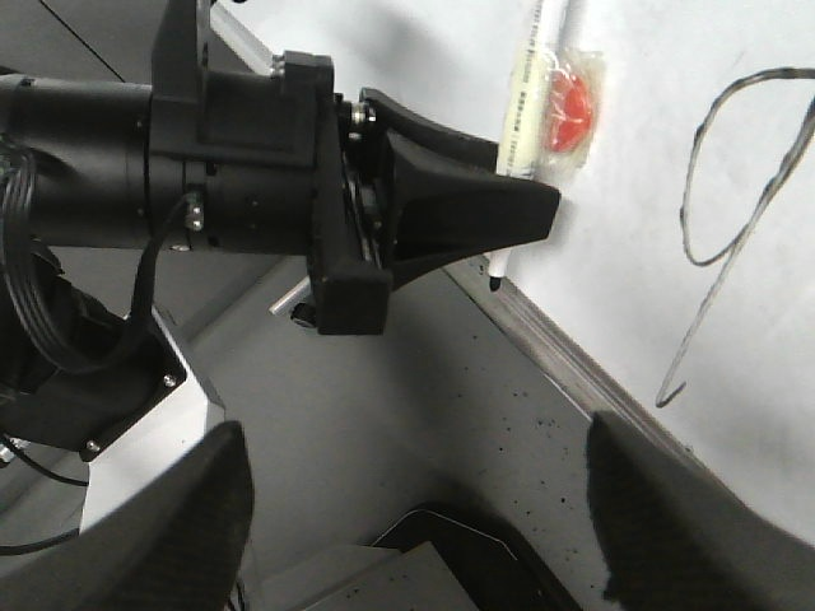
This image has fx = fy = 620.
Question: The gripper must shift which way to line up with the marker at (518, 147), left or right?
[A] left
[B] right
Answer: B

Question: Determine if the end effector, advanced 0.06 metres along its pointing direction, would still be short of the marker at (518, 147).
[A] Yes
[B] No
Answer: A

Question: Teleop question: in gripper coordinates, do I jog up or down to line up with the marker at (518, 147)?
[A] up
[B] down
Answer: A

